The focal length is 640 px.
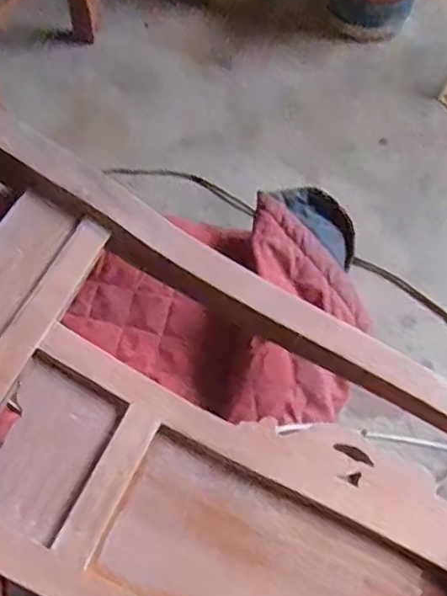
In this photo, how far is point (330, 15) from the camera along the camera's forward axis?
48.77 inches

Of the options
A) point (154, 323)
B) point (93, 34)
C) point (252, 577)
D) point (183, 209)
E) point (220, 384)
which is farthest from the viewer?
point (93, 34)

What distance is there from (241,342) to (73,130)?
1.580 feet

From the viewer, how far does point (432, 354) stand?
2.883 ft

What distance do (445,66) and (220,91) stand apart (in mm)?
420

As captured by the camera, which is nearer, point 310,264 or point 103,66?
point 310,264

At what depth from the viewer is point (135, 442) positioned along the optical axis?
467mm

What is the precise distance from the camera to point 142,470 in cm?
47.1

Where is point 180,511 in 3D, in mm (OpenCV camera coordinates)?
(-33, 161, 473)

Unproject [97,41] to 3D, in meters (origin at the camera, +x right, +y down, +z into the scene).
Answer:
(-0.246, -0.495, 1.254)

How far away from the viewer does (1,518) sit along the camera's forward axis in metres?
0.418

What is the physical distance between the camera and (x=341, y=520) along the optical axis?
496 millimetres

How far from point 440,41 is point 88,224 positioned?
0.982 m

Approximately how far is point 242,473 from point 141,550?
0.320ft

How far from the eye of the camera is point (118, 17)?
1.253 metres

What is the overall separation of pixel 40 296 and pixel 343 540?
0.974ft

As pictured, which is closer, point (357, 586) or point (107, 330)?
point (357, 586)

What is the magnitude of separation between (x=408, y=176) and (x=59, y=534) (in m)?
0.863

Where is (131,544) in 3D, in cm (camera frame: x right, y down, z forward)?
(-6.6, 17.8, 44.9)

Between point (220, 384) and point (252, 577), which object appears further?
point (220, 384)

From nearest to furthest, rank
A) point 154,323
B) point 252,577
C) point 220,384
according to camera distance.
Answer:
point 252,577 < point 220,384 < point 154,323

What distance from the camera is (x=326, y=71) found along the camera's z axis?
117.3 cm

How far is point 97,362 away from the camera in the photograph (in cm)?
49.3
